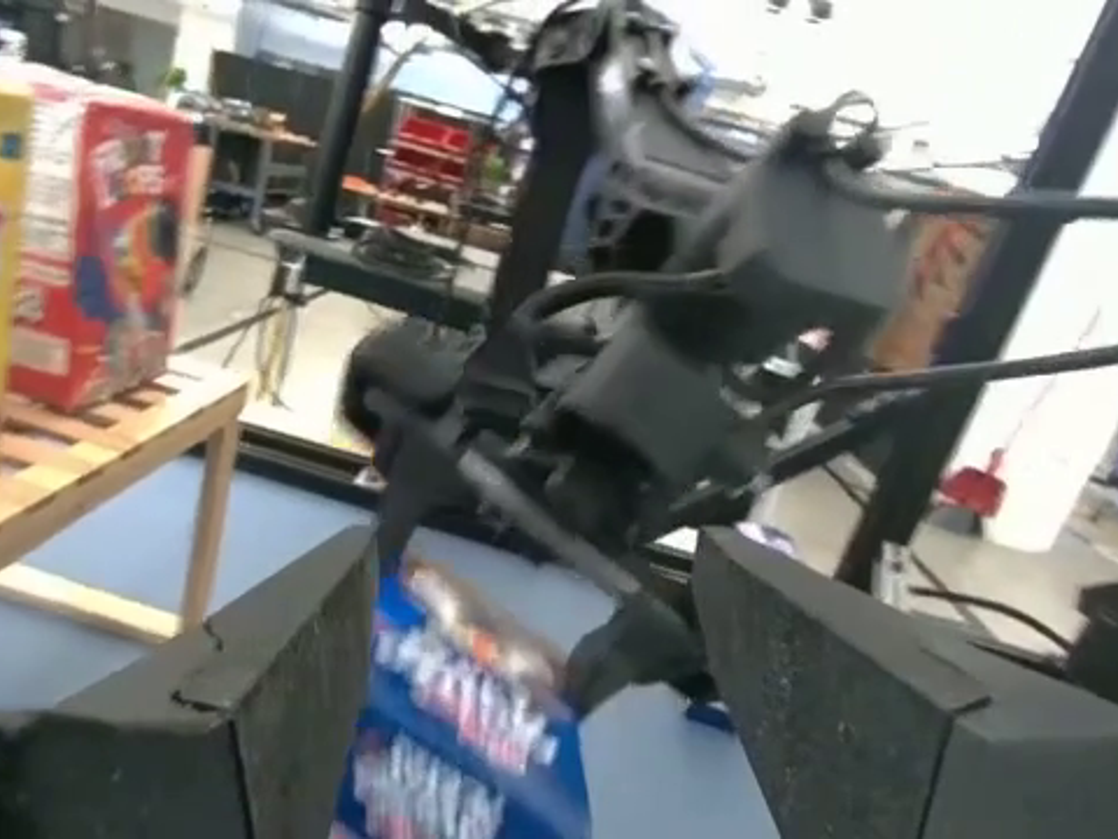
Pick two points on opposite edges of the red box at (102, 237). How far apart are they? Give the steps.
True size ≈ 12.1 cm
Edges: (87, 404), (116, 91)
Size in the image = √((116 - 87)² + (404 - 91)²) = 314 px
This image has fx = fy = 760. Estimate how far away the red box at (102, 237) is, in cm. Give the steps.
Distance from the camera = focal length · true size / size in the image = 760 · 12.1 / 314 = 29.3 cm
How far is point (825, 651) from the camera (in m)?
0.073
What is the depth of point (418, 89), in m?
5.631
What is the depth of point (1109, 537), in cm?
436.7
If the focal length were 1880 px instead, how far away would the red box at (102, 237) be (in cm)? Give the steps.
Distance from the camera = focal length · true size / size in the image = 1880 · 12.1 / 314 = 72.4 cm
